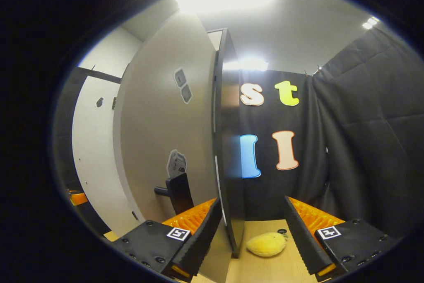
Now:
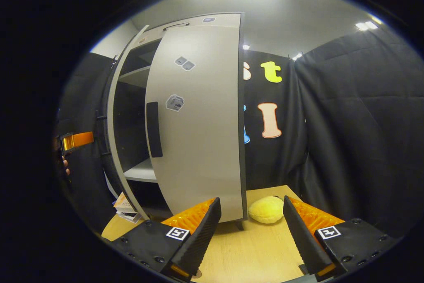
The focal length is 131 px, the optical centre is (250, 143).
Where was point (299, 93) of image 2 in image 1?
[319, 116]
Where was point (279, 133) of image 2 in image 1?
[296, 164]
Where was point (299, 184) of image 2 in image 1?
hidden
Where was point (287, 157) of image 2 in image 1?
[304, 189]
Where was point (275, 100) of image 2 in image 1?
[291, 126]
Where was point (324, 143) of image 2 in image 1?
[344, 175]
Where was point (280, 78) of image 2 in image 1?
[297, 100]
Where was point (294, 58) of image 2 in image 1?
[312, 74]
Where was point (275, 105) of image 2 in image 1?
[291, 133]
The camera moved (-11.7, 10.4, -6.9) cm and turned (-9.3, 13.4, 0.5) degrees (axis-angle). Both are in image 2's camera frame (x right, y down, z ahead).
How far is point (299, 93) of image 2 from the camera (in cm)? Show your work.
Match in image 1: (319, 116)
Lens distortion: too large to triangulate
Depth by eye ≈ 107.0 cm
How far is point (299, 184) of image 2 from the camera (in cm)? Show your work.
Match in image 1: hidden, so can't triangulate
Depth by eye ≈ 102.5 cm
